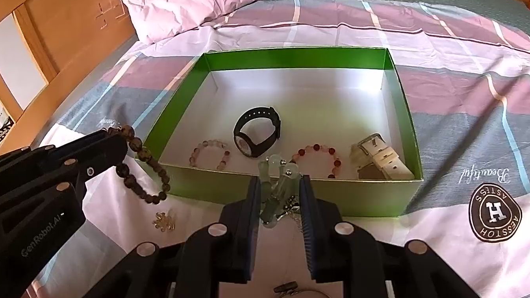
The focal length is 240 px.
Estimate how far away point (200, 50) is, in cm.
53.2
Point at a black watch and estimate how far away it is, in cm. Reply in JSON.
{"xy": [245, 145], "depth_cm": 28.1}
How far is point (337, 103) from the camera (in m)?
0.340
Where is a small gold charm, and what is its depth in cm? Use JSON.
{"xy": [164, 221], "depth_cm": 24.1}
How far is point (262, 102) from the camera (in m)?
0.363
